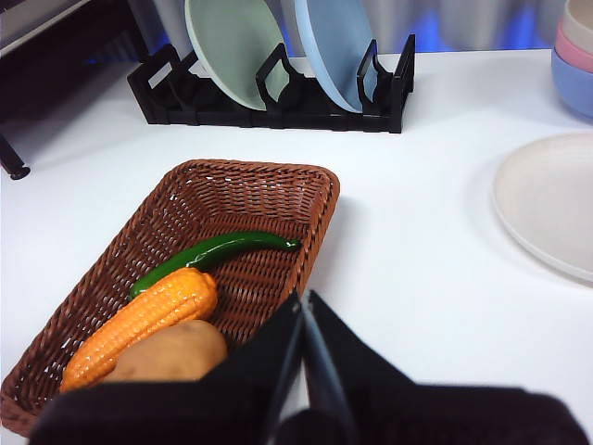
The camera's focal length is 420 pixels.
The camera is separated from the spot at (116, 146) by 66.2 cm.
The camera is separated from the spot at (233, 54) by 60.1 cm.
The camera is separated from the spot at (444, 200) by 46.1 cm.
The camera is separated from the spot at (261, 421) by 6.8 cm.
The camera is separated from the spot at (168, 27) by 79.9 cm.
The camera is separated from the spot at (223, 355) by 31.7 cm.
